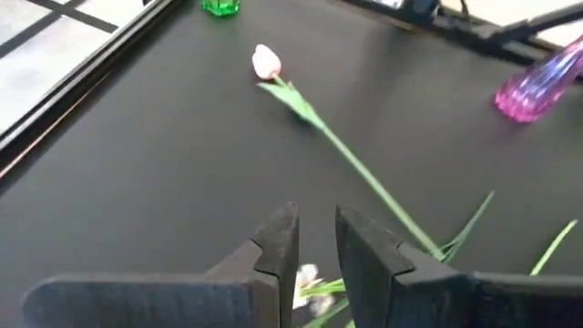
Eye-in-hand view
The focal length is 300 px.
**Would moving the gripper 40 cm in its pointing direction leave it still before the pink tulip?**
No

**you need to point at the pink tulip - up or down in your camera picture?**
Up

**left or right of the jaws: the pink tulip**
Left

